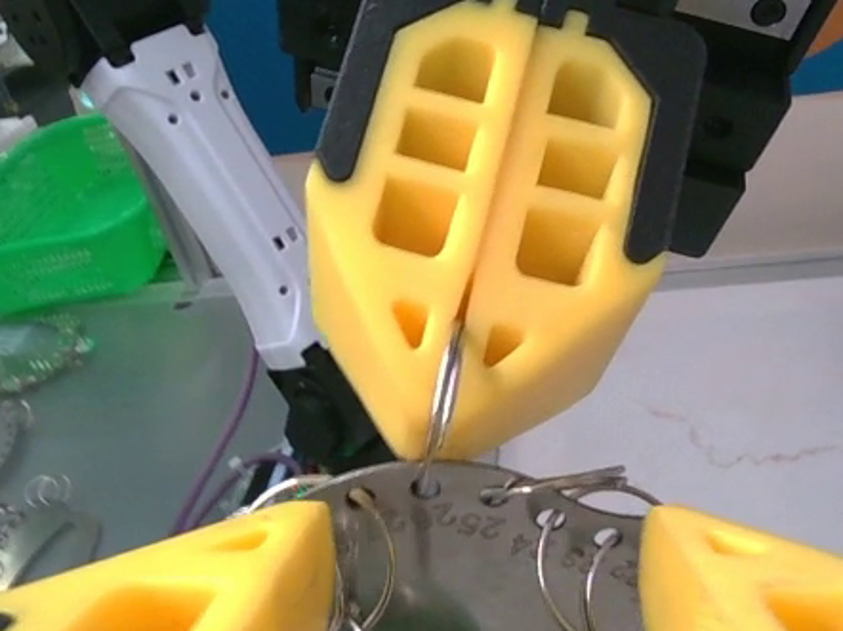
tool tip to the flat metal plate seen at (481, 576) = 1 cm.
